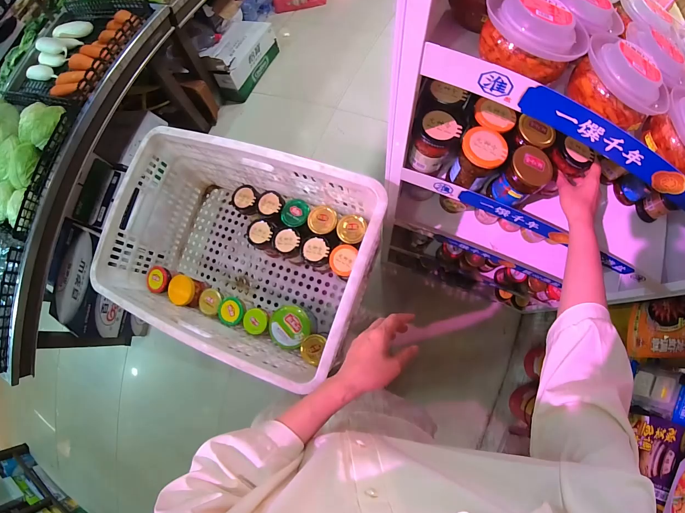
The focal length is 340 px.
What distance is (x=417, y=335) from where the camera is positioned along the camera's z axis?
1.198m

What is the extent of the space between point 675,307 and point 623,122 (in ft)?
1.947

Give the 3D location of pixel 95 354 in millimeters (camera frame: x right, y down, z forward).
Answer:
(-1348, 462, 1391)

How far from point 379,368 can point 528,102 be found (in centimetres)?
33.6

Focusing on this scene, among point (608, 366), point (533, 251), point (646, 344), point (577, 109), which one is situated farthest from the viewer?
point (533, 251)

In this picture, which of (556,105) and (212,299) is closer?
(556,105)

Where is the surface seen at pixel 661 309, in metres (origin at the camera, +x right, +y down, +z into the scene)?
(0.721, 0.106, 0.511)

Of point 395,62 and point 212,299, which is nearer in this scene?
point 395,62

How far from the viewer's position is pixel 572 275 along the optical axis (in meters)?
0.360

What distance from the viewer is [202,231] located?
0.893 m

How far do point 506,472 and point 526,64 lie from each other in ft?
1.151

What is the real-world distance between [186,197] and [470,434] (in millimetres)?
1294

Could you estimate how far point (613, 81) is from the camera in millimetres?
197

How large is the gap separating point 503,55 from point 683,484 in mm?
722

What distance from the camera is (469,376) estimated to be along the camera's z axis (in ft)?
3.862

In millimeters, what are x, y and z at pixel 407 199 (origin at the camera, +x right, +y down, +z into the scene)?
(156, -141, 815)

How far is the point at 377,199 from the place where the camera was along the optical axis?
547 millimetres

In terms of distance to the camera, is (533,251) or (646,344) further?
(533,251)

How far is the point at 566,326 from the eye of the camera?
32.5cm

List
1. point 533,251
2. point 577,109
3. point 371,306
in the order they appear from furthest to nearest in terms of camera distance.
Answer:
point 371,306 → point 533,251 → point 577,109

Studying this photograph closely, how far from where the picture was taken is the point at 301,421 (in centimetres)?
34.0

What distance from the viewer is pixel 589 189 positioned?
393 mm

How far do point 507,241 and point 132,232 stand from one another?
0.908 metres
